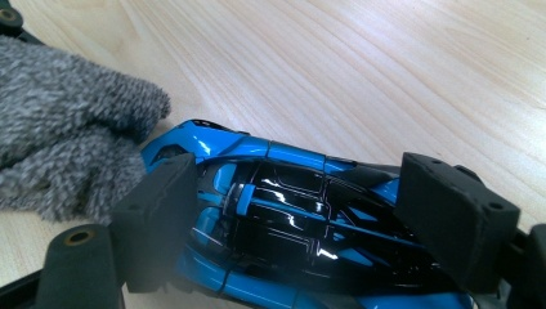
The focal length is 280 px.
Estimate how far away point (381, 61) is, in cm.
17.4
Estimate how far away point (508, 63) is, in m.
0.172
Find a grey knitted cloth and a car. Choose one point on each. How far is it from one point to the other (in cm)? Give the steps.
Grey knitted cloth: at (83, 112), depth ≈ 10.5 cm
Car: at (300, 243), depth ≈ 9.7 cm
Offset across the image ≈ 9.4 cm
Depth offset = 10.5 - 9.7 = 0.8 cm
Total distance = sqrt(offset across the image^2 + depth offset^2) = sqrt(9.4^2 + 0.8^2) = 9.4 cm
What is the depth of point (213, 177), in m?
0.115
